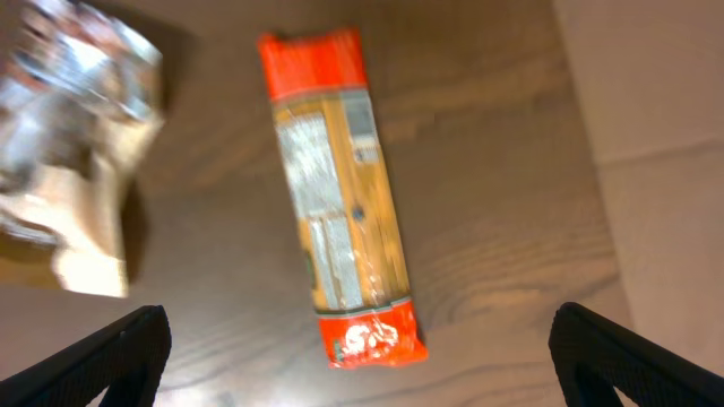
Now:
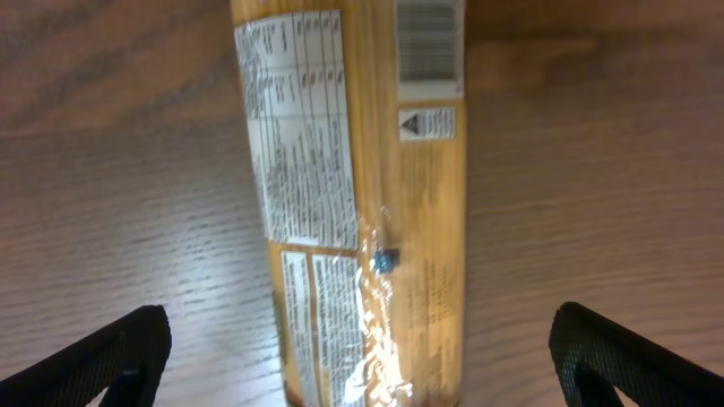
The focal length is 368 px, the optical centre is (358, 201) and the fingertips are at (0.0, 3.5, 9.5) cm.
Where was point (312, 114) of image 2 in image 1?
[316, 155]
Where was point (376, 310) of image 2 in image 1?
[359, 241]
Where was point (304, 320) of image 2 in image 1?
[324, 256]
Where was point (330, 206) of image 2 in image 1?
[329, 194]
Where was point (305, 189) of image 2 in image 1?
[316, 189]
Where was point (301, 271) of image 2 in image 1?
[319, 230]
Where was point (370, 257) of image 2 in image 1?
[351, 215]
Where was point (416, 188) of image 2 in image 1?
[365, 182]
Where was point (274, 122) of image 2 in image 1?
[298, 162]
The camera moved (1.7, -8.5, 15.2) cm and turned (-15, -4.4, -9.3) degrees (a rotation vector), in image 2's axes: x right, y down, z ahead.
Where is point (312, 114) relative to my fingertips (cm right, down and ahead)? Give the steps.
Match in image 1: (316, 155)
Lens distortion: small
Without the rotation = (316, 155) rotated by (15, 4.4, 9.3) degrees = (359, 48)
Disparity in y = 48 - 114 = -66 px
Pixels from centre = 48 - 201 = -153 px
Depth = (focal length * move down - pixels from centre * move ahead) / disparity = (368 * (-8.5) - (-153) * 15.2) / (-66) = (-3128 - (-2325.6)) / (-66) = -802.4 / (-66) = 12.2 cm
Right of the camera = (x - centre x) * depth / focal length = (312 - 358) * 12.2 / 368 = -1.5 cm
Down from the camera = (y - centre y) * depth / focal length = (114 - 201) * 12.2 / 368 = -2.9 cm
From the fingertips = (right, down, depth) - fingertips = (-1.5, -2.9, 12.2) - (0.0, 3.5, 9.5) = (-1.5, -6.4, 2.7) cm
Between the fingers? no
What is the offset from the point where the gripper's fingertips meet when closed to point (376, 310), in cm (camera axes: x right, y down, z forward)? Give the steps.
Match in image 1: (359, 241)
Lens distortion: small
Without the rotation = (359, 241) rotated by (15, 4.4, 9.3) degrees = (389, 146)
Disparity in y = 146 - 310 = -164 px
Pixels from centre = 146 - 201 = -55 px
Depth = (focal length * move down - pixels from centre * move ahead) / disparity = (368 * (-8.5) - (-55) * 15.2) / (-164) = (-3128 - (-836)) / (-164) = -2292 / (-164) = 14.0 cm
Right of the camera = (x - centre x) * depth / focal length = (376 - 358) * 14.0 / 368 = 0.7 cm
Down from the camera = (y - centre y) * depth / focal length = (310 - 201) * 14.0 / 368 = 4.1 cm
From the fingertips = (right, down, depth) - fingertips = (0.7, 4.1, 14.0) - (0.0, 3.5, 9.5) = (0.7, 0.6, 4.5) cm
Between the fingers? no
